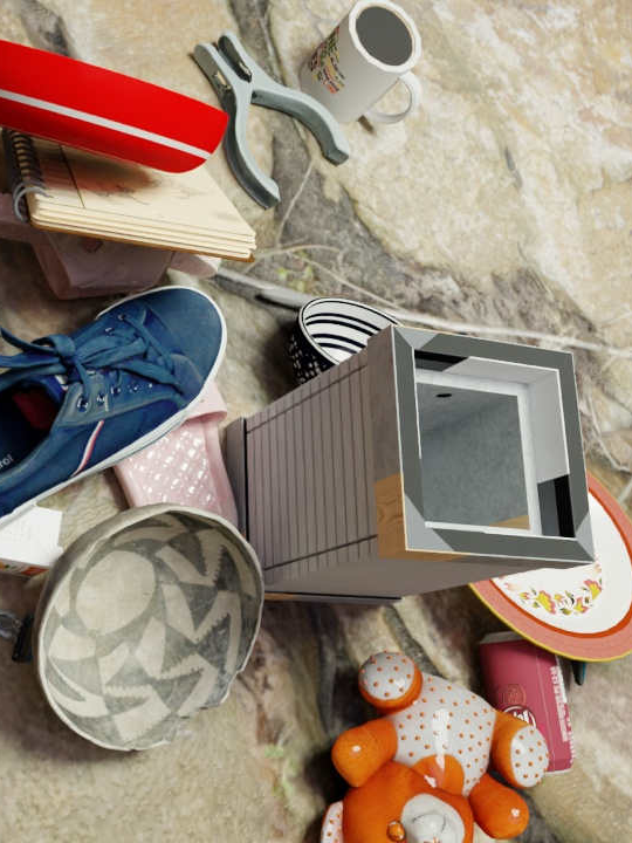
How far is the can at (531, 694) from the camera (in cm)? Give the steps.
Edges: (525, 639), (548, 773)
True size parallel to the image plane ~ 11.3 cm
Apparent size = sqrt((548 - 525)**2 + (773 - 639)**2) = 136 px
Focal length ~ 1070 px
Distance = focal length * true size / apparent size = 1070 * 11.3 / 136 = 88.9 cm
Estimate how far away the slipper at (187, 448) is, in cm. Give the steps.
Edges: (214, 380), (214, 513)
True size parallel to the image plane ~ 10.4 cm
Apparent size = 513 - 380 = 133 px
Distance = focal length * true size / apparent size = 1070 * 10.4 / 133 = 83.7 cm
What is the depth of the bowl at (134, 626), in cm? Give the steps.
Edges: (148, 506), (148, 750)
True size parallel to the image plane ~ 17.4 cm
Apparent size = 750 - 506 = 244 px
Distance = focal length * true size / apparent size = 1070 * 17.4 / 244 = 76.3 cm
